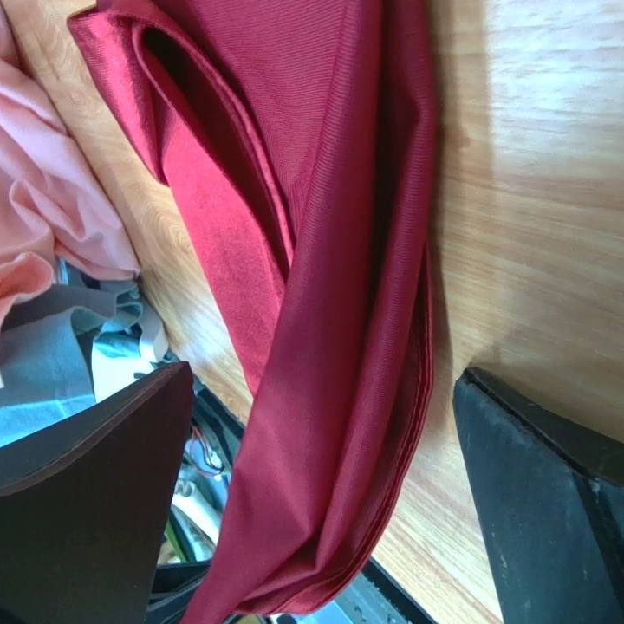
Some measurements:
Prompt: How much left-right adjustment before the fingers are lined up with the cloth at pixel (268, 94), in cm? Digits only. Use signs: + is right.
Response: -1.6

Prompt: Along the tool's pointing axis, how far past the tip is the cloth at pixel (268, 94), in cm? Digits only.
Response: 6.1

